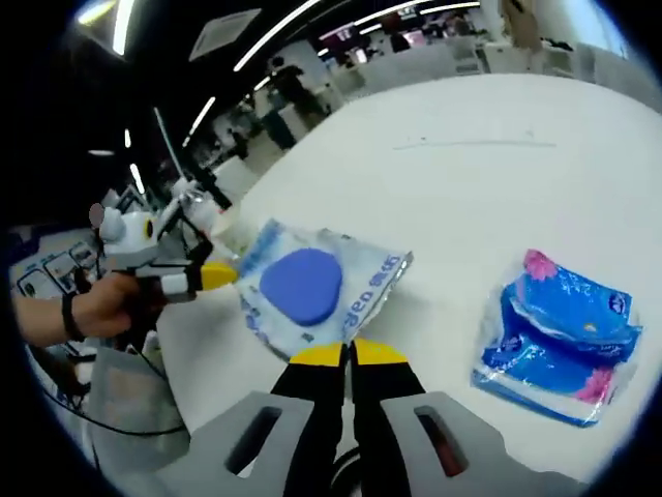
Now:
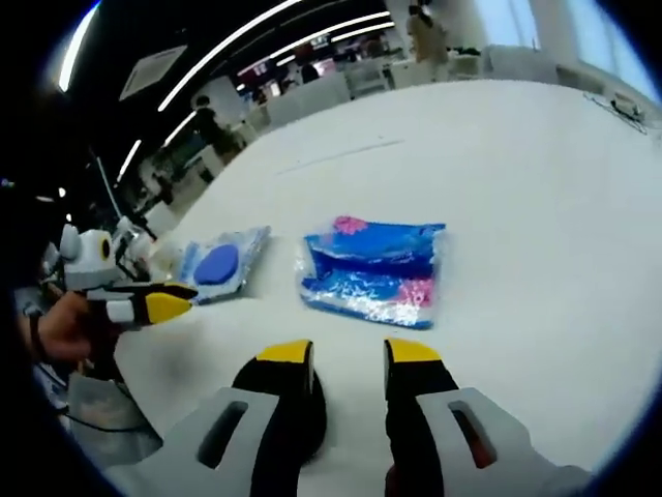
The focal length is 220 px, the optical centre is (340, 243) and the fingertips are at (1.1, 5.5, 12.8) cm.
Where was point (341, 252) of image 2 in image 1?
[549, 324]
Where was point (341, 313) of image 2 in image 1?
[515, 401]
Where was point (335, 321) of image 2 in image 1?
[503, 407]
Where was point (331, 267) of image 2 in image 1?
[519, 334]
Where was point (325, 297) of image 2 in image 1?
[502, 377]
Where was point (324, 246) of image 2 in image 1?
[527, 308]
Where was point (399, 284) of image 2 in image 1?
[588, 374]
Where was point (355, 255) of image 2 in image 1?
[566, 334]
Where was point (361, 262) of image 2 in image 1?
[570, 345]
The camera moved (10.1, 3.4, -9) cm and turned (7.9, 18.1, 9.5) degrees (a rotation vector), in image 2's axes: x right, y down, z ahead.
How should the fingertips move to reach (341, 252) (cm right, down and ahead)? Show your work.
Match in image 1: (549, 324)
Lens distortion: too large to triangulate
Estimated depth ≈ 19.8 cm
Right of the camera = (x - centre x) × depth / focal length = (341 - 340) × 19.8 / 220 = 0.1 cm
Down from the camera = (y - centre y) × depth / focal length = (252 - 243) × 19.8 / 220 = 0.8 cm
From the fingertips = (right, down, depth) - fingertips = (0.1, 0.8, 19.8) - (1.1, 5.5, 12.8) = (-1.0, -4.7, 7.0) cm
Between the fingers? no
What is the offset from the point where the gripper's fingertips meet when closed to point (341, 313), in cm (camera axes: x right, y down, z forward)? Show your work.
Match in image 1: (515, 401)
Lens distortion: too large to triangulate
Estimated depth ≈ 18.5 cm
Right of the camera ≈ 0.1 cm
Down from the camera ≈ 6.1 cm
From the fingertips = (right, down, depth) - fingertips = (0.1, 6.1, 18.5) - (1.1, 5.5, 12.8) = (-1.0, 0.6, 5.7) cm
Between the fingers? no
